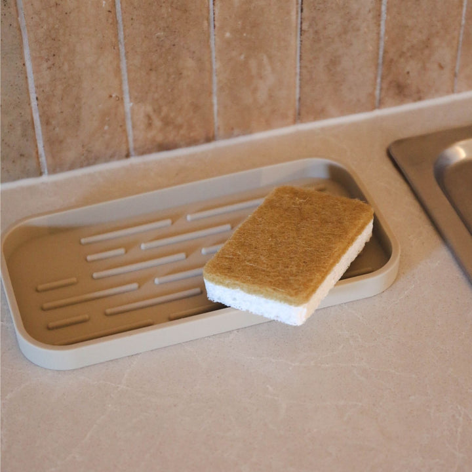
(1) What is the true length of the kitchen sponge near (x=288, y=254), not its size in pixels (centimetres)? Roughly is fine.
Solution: 10cm
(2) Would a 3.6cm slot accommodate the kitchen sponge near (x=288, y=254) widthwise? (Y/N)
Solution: N
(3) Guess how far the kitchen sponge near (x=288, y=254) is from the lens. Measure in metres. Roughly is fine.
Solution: 0.64m
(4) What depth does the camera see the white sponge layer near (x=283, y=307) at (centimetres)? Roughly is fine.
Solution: 62cm
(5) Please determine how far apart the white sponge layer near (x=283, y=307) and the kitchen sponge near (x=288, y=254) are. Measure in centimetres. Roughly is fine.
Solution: 4cm
